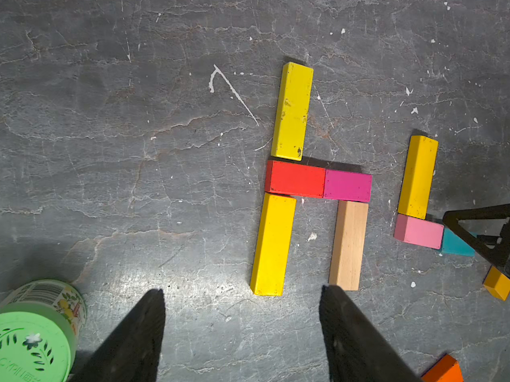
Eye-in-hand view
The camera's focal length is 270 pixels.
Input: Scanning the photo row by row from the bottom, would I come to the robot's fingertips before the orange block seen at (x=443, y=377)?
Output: No.
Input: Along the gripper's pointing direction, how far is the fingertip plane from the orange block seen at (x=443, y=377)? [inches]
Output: 4.5 in in the pointing direction.
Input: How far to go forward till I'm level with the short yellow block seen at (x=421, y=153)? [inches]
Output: Looks like 8.7 in.
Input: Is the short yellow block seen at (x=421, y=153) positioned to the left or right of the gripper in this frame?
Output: Easy: right.
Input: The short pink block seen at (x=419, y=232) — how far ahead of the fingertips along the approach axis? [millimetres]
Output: Estimated 180 mm.
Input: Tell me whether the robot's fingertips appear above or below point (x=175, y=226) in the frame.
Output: The robot's fingertips appear below point (x=175, y=226) in the frame.
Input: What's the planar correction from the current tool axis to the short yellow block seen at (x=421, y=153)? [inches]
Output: Aligning the claw with the short yellow block seen at (x=421, y=153) in the end effector's frame takes 8.3 in right and 2.1 in down.
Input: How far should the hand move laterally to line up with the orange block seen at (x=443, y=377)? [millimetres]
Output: For the orange block seen at (x=443, y=377): 243 mm right.
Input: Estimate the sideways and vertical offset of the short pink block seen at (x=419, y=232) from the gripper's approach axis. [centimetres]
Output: The sideways and vertical offset from the gripper's axis to the short pink block seen at (x=419, y=232) is 20.5 cm right and 12.9 cm down.
